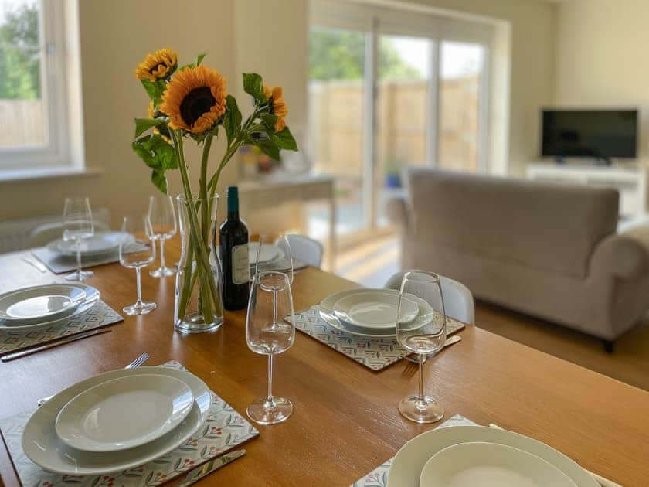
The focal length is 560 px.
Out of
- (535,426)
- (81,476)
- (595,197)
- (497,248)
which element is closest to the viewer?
(81,476)

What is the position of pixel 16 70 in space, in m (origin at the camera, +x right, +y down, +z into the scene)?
(-1.65, -0.92, 2.99)

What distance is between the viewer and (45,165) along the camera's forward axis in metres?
3.15

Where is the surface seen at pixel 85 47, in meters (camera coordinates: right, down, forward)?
(-1.26, -1.03, 2.96)

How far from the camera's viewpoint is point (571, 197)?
8.97 feet

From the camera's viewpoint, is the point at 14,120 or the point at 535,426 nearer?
the point at 535,426

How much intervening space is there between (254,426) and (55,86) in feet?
9.38

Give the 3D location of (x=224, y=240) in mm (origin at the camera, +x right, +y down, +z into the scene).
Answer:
(-240, -6, 1346)

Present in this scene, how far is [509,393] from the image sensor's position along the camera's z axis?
1001 millimetres

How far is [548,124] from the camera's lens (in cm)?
641

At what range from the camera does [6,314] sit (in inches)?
52.0

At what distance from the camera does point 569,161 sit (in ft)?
21.3

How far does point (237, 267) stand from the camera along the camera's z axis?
1.37 metres

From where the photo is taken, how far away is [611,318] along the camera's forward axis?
275 cm

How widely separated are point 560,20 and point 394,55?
2599 millimetres

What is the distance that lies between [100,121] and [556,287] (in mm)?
2606

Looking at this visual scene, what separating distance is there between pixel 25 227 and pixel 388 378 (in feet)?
7.87

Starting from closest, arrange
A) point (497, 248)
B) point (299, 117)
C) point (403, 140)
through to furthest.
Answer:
1. point (497, 248)
2. point (299, 117)
3. point (403, 140)

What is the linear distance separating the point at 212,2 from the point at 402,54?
2.48 meters

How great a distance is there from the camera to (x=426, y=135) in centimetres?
580

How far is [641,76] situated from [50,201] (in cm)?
599

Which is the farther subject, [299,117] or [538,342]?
[299,117]

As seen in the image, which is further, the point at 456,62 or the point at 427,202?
the point at 456,62
